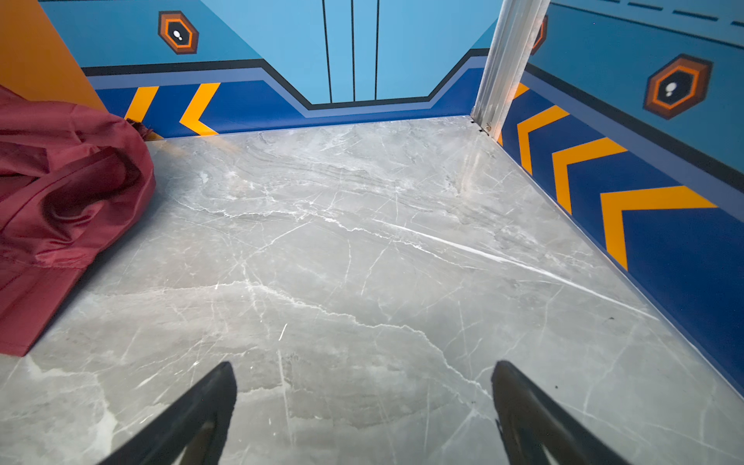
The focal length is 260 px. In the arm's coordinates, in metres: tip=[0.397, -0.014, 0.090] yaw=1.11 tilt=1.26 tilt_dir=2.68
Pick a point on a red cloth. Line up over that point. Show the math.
Red cloth: at (76, 163)
Spot straight below the gripper: (361, 424)
Error right in the picture ≈ -0.262 m
Error up in the picture ≈ 0.180 m
Picture right, in the arm's axes = (cos(yaw), sin(yaw)) = (cos(1.11), sin(1.11)) = (0.445, 0.896)
Picture up, in the arm's axes = (-sin(yaw), cos(yaw)) = (-0.896, 0.445)
Move = error right × picture right + error up × picture up = -0.262 × (0.445, 0.896) + 0.180 × (-0.896, 0.445) = (-0.278, -0.155) m
Goal = tip + move = (0.397, -0.014) + (-0.278, -0.155) = (0.119, -0.169) m
Distance to move = √((-0.278)² + (-0.155)²) = 0.318 m
Lined up to begin with (within 0.02 m)? 0.318 ≥ 0.02, so no
